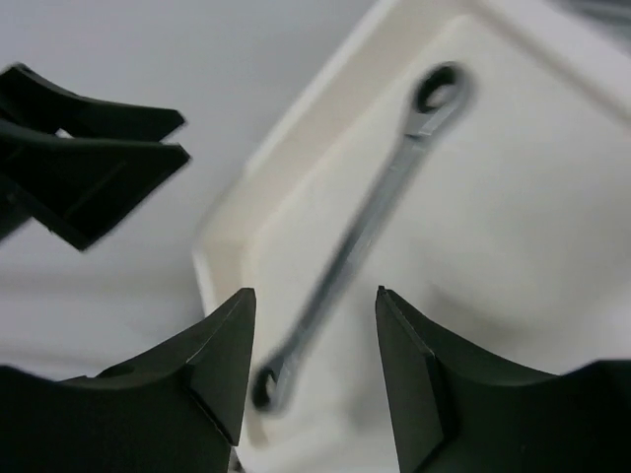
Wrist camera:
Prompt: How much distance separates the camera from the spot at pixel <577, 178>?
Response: Estimated at 6.3 in.

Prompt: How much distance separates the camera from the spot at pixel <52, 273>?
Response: Estimated at 26.8 in.

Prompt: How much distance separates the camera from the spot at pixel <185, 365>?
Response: Estimated at 3.1 in.

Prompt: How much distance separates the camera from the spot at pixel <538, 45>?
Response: Estimated at 6.9 in.

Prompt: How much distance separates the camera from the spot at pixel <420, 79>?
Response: Estimated at 9.3 in.

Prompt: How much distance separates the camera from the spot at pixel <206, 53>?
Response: Estimated at 21.2 in.

